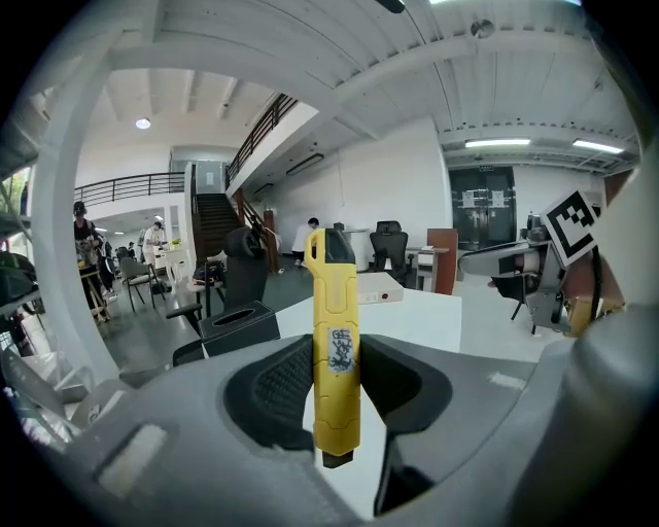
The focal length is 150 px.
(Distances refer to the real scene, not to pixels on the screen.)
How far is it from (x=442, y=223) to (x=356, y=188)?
1698mm

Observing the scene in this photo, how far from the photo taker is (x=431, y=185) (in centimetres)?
199.2

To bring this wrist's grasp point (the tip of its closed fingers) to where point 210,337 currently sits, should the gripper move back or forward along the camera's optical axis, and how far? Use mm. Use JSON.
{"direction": "forward", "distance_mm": 171}

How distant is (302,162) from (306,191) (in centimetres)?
105.1

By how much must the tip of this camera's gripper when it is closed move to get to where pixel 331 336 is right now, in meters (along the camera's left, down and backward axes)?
(0.009, -0.001, 0.012)

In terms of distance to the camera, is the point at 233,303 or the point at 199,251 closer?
the point at 233,303

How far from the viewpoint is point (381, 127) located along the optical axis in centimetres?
215.8

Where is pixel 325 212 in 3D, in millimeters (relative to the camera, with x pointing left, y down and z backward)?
(158, -1098, -3578)

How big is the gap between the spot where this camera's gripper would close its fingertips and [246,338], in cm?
36.1

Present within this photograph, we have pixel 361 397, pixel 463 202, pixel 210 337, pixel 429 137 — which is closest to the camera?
pixel 361 397

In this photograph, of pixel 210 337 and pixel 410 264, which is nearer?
pixel 210 337

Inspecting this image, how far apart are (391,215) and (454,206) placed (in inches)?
113.46

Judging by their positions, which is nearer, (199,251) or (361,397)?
(361,397)

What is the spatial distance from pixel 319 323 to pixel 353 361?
0.04 metres

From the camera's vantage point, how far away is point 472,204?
335.9cm

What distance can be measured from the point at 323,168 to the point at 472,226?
14.318ft

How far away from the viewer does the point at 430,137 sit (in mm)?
1773

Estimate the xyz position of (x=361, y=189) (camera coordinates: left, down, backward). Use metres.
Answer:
(-0.567, -1.336, -2.829)

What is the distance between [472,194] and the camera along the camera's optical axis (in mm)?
3279

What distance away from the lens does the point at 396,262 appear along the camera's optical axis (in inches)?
80.89

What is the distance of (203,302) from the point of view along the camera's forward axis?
1770mm

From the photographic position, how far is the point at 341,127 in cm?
217.8

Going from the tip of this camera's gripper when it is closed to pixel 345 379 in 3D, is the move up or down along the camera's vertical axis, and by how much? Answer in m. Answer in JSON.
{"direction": "down", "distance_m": 0.029}

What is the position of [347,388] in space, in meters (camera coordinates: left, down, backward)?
(-0.010, 0.090, -0.089)

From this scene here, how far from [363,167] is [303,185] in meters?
1.85

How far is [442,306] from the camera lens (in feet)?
1.70

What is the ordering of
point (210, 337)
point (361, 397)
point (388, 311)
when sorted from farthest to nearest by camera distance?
1. point (388, 311)
2. point (210, 337)
3. point (361, 397)
